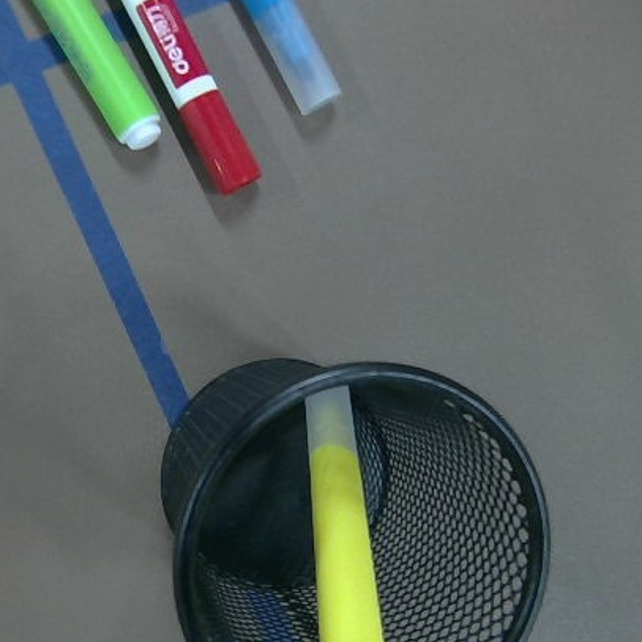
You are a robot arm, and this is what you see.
[request] Tell me the distance between the camera and the red cap near column 232, row 167. (Unit: centimetres)
[reply] Approx. 23.8 centimeters.
[request] Determine the physical width of the red cap near column 232, row 167. (Unit: centimetres)
[reply] Approx. 1.5 centimeters.
[request] How long is the red cap near column 232, row 167 please in centimetres?
[reply] Approx. 3.1 centimeters.
